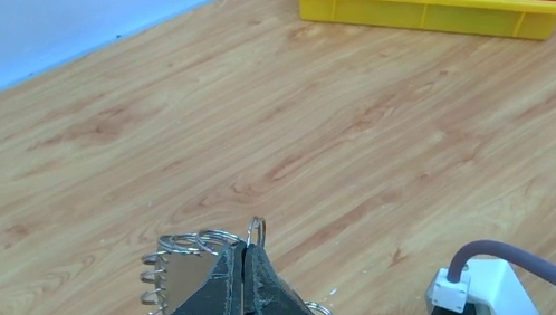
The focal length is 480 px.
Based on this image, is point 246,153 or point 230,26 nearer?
point 246,153

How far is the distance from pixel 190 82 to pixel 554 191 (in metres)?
0.453

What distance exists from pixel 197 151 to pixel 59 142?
0.576ft

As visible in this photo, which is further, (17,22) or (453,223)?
(17,22)

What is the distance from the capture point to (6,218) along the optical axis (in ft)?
1.680

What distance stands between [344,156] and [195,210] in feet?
0.594

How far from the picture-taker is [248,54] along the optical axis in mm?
690

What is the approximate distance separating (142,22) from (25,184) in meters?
0.325

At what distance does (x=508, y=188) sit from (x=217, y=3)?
501 mm

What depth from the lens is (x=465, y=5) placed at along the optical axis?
0.663 meters

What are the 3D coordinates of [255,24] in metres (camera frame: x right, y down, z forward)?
(-0.036, -0.198, 0.738)

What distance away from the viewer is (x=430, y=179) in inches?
21.38

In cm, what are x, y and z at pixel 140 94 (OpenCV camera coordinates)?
(-18.4, -8.3, 64.0)

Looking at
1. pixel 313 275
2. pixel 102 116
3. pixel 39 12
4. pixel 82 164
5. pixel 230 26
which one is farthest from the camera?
pixel 230 26

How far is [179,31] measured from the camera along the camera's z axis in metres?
0.728

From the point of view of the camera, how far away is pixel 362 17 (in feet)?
2.335

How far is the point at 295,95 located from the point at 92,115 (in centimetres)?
26.3

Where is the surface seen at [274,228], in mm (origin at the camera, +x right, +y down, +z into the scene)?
(-5, 74, 502)

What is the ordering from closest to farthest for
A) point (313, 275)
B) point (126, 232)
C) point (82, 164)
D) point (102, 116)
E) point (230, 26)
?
1. point (313, 275)
2. point (126, 232)
3. point (82, 164)
4. point (102, 116)
5. point (230, 26)

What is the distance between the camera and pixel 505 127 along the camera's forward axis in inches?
23.36

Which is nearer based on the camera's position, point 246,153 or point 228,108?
point 246,153

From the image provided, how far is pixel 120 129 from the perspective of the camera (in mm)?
599

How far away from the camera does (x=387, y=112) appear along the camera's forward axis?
613 millimetres
